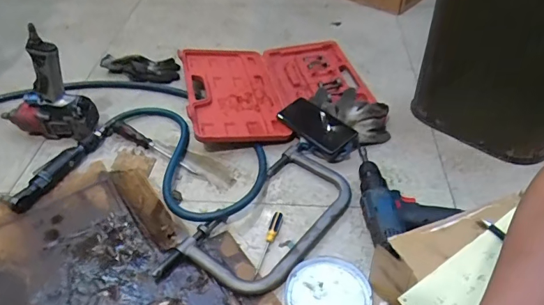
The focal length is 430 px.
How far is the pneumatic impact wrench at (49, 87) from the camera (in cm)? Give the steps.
Edges: (54, 43), (28, 133)
True size across the view ~ 18.2 cm
Size in the image = sqrt((54 - 28)**2 + (133 - 43)**2) = 94 px
Distance from the camera = focal length * true size / size in the image = 430 * 18.2 / 94 = 83.3 cm
